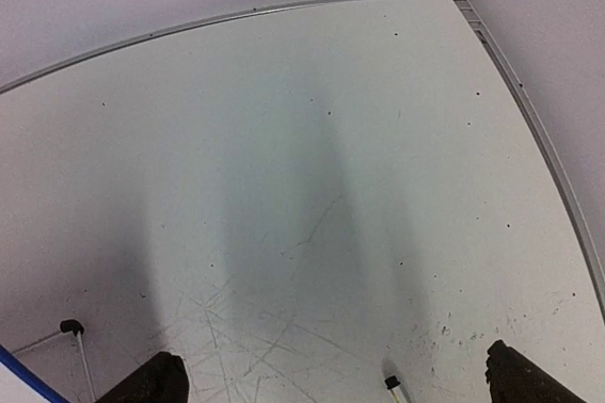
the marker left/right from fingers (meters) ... right: 0.041
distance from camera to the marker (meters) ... 0.248
